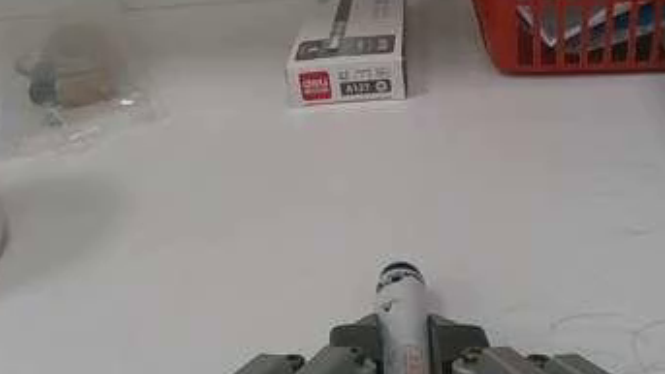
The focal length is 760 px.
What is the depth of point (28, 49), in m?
0.462
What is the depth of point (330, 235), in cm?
27.9
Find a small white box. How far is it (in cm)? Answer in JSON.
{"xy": [348, 55], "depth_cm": 37.4}
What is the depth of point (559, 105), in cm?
34.8
